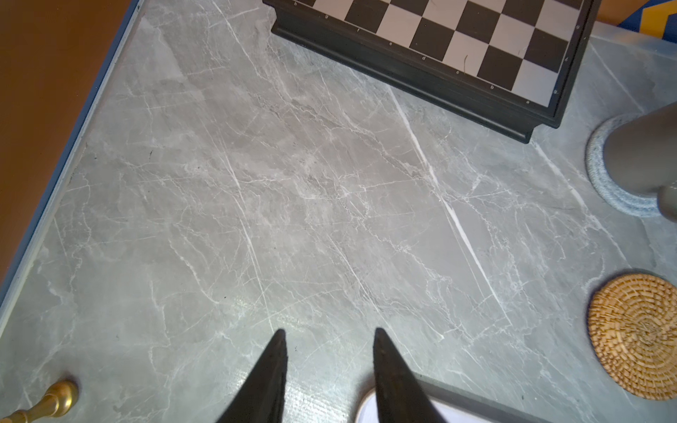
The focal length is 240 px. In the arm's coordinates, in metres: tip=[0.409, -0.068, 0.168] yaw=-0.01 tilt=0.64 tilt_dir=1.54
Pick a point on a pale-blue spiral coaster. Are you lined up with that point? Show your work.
Pale-blue spiral coaster: at (604, 183)
Spot straight below the gripper: (330, 286)
Error right in the image ≈ 0.286 m
Error up in the image ≈ 0.096 m
Image right, in the arm's axes = (cos(yaw), sin(yaw)) = (cos(-0.01), sin(-0.01)) = (1.000, -0.010)
Image up, in the arm's axes = (-sin(yaw), cos(yaw)) = (0.010, 1.000)
Move = error right · image right + error up · image up = 0.286 · (1.000, -0.010) + 0.096 · (0.010, 1.000) = (0.287, 0.093) m
New position = tip + move = (0.409, -0.068) + (0.287, 0.093) = (0.696, 0.025) m
Length of the move = √(0.287² + 0.093²) = 0.302 m
Lined up (within 0.02 m)? 0.302 ≥ 0.02, so no
